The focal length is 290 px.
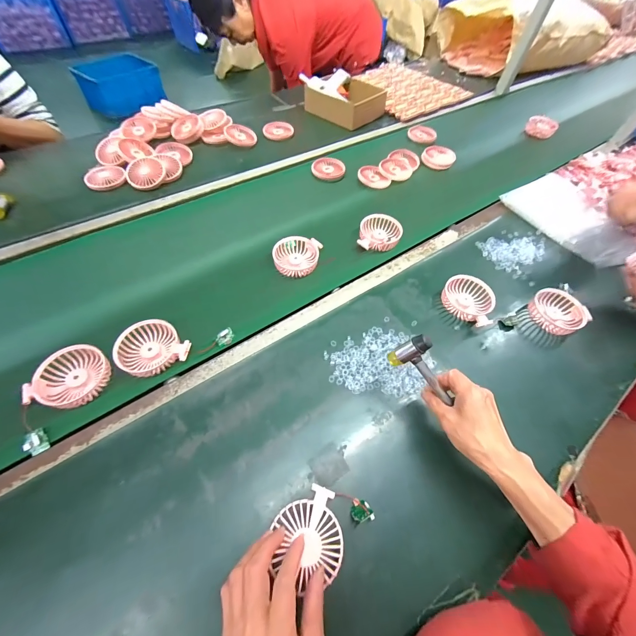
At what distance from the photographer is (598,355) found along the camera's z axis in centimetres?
52.5

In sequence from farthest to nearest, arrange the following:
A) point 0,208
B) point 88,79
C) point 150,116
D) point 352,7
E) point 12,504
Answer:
point 88,79 → point 352,7 → point 150,116 → point 0,208 → point 12,504

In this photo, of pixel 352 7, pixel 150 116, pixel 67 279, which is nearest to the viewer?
pixel 67 279

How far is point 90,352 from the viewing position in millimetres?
445

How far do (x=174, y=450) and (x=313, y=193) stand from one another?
0.664 metres

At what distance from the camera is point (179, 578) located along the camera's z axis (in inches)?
13.19

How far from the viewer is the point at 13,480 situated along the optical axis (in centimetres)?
36.2

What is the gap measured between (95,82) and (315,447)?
9.143 ft

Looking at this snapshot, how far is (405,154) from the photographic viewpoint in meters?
0.813

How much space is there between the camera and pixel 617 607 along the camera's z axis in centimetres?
25.7

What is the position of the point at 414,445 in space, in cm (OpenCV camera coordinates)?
(13.9, 18.4, 42.3)

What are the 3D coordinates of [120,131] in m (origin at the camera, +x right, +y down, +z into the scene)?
(-0.505, -0.475, 0.749)

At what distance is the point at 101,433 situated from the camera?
0.396 meters

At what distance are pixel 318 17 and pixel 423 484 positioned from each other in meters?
1.452

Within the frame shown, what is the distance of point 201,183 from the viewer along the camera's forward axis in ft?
2.351

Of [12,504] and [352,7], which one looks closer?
[12,504]

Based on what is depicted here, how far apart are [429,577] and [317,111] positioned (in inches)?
43.46

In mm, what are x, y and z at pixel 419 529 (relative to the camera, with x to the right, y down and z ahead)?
(128, 268, 371)

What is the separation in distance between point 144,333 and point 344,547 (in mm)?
419

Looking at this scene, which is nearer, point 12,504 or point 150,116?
point 12,504

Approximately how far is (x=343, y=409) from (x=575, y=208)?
2.559 ft

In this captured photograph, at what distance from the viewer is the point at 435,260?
610mm

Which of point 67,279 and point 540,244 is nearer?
point 67,279
